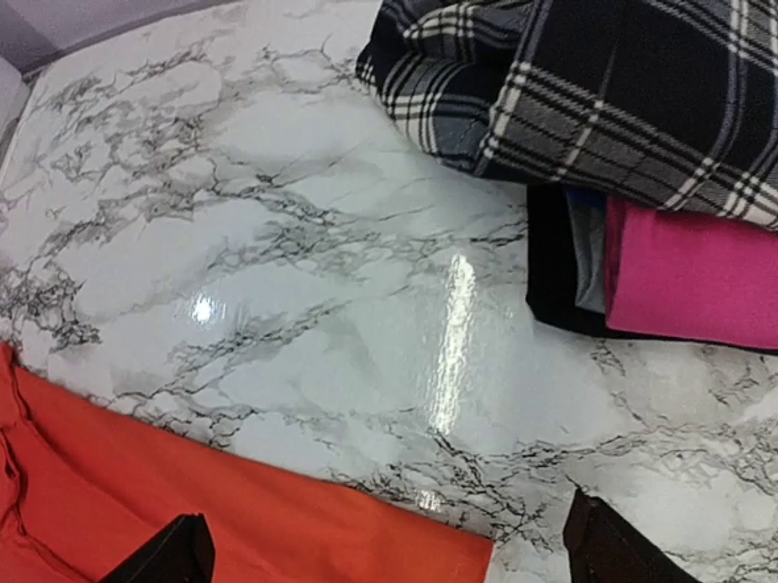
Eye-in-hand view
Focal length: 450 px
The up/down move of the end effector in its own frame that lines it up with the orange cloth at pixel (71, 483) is 0.166 metres down.
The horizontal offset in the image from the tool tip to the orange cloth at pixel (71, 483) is 0.247 metres to the left.
